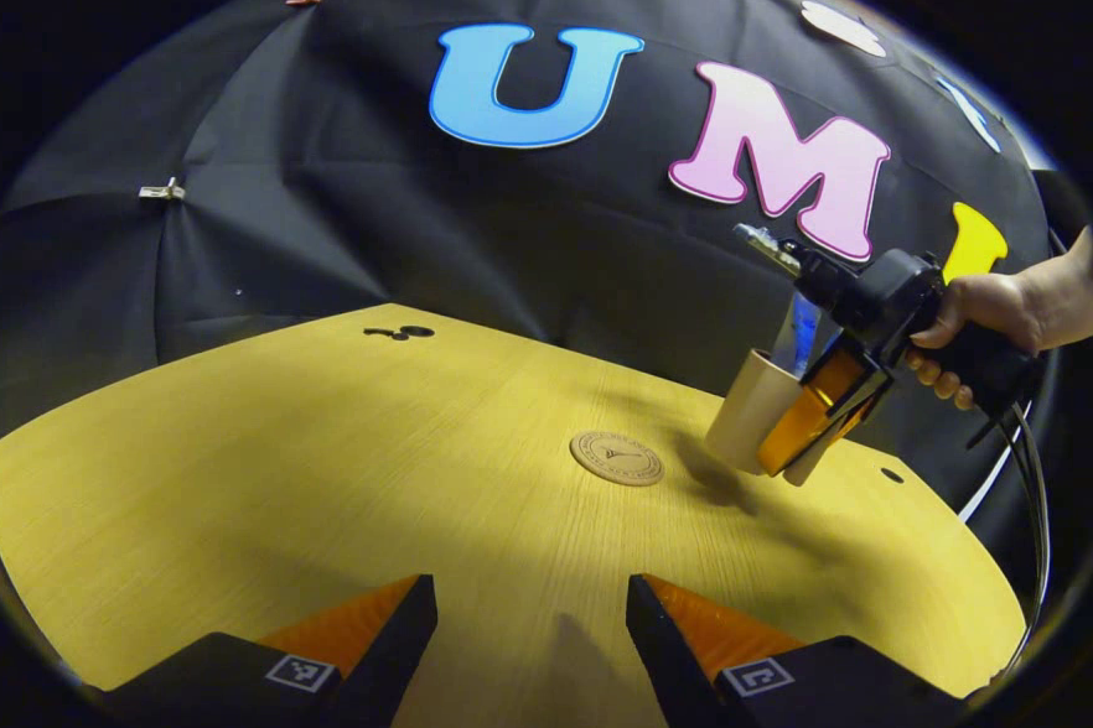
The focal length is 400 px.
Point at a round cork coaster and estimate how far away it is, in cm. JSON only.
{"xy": [618, 457], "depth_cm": 35.0}
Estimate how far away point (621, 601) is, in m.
0.189
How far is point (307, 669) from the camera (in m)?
0.063
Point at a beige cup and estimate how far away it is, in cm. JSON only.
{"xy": [746, 394], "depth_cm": 28.8}
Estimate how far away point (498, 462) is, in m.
0.298
